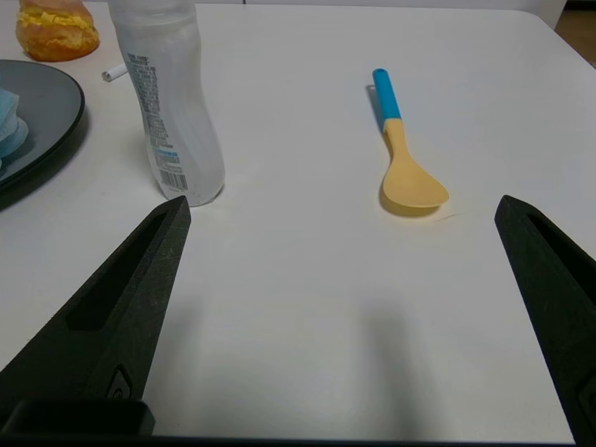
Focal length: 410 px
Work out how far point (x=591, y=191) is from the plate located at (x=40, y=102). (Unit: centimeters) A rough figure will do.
roughly 43 cm

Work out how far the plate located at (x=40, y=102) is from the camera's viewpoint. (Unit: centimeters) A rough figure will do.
roughly 34 cm

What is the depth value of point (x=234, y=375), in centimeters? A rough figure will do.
roughly 17 cm

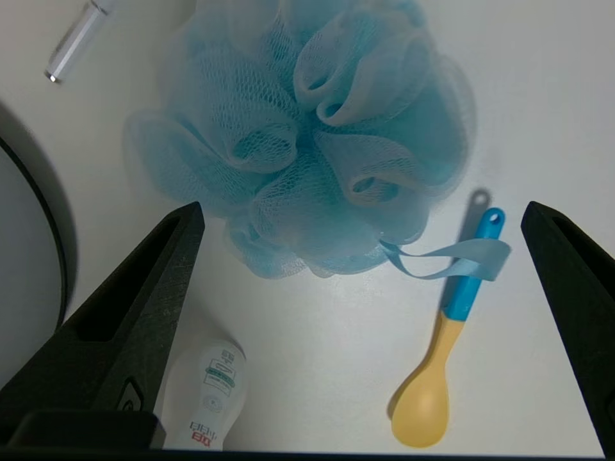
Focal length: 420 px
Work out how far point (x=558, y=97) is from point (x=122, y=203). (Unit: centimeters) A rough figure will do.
roughly 28 cm

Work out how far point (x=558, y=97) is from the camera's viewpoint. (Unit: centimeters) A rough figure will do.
roughly 25 cm

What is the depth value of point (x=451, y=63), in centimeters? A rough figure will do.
roughly 24 cm

